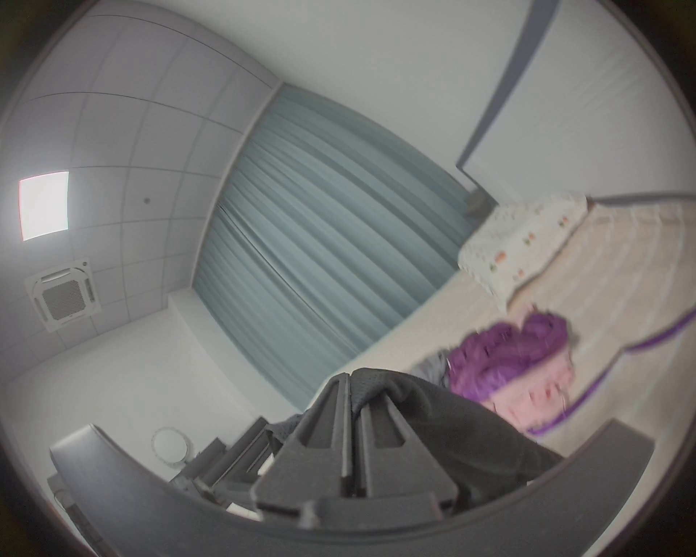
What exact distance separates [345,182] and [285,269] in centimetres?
103.9

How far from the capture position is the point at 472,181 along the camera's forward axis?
0.91 metres

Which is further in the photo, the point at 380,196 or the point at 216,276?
the point at 216,276

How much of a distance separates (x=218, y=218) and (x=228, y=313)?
1.34 m

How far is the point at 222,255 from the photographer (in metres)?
2.21

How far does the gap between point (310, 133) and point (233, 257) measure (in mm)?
1671

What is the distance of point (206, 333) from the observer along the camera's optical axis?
2.36m

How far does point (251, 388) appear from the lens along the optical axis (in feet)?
7.41

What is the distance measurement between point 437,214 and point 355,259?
2.512ft

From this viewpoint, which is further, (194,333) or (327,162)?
(194,333)

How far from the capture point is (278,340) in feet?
7.14

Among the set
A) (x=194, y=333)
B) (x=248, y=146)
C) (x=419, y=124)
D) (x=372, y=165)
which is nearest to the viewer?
(x=419, y=124)

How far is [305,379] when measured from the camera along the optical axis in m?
2.21

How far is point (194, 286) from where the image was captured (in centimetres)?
265.4

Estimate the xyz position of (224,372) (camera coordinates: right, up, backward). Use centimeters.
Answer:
(-171.6, -131.0, -215.9)

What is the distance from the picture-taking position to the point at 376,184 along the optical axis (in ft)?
4.62

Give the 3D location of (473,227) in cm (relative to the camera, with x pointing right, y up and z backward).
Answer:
(95.8, 38.9, -123.4)

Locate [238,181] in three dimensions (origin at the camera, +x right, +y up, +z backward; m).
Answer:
(-1.286, 1.144, -1.864)

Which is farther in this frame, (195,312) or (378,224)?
(195,312)

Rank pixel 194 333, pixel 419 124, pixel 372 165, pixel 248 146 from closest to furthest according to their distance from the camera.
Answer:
1. pixel 419 124
2. pixel 372 165
3. pixel 248 146
4. pixel 194 333

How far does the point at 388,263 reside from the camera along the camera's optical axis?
152.4cm

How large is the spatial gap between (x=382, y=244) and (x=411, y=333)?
0.79m

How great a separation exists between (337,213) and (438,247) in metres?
0.88
